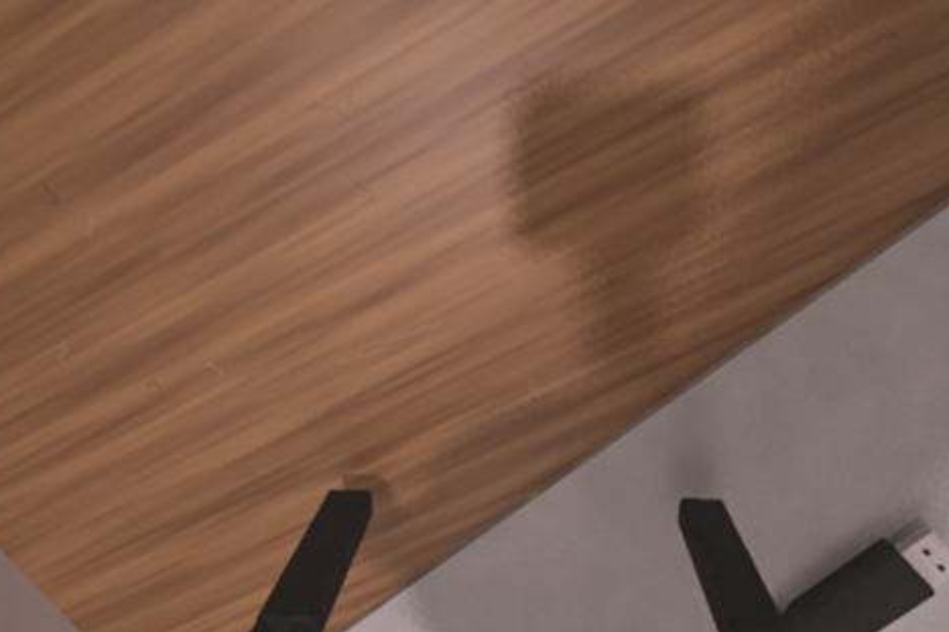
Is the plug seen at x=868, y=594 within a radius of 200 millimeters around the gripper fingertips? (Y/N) Y
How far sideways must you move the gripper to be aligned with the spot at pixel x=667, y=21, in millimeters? For the spot at pixel x=667, y=21: 26 millimeters to the right.
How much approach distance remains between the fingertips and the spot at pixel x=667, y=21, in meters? It's 0.010 meters.
